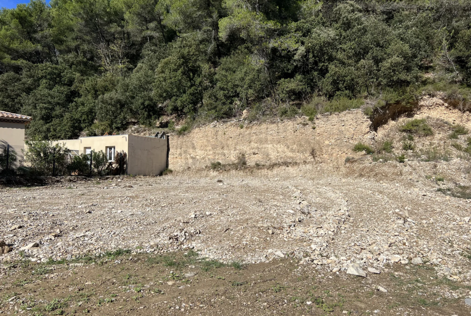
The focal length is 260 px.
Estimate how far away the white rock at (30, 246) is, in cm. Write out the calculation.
Edge pixels: (19, 249), (39, 244)
Real size ≈ 38.5 cm
Size in pixels = √((39 - 19)² + (249 - 244)²) = 21 px
Distance = focal length × real size / size in pixels = 260 × 38.5 / 21 = 476.7 cm
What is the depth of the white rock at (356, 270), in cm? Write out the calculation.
Edge pixels: (346, 270), (366, 275)
Real size ≈ 33.2 cm
Size in pixels = √((366 - 346)² + (275 - 270)²) = 21 px
Distance = focal length × real size / size in pixels = 260 × 33.2 / 21 = 411.0 cm
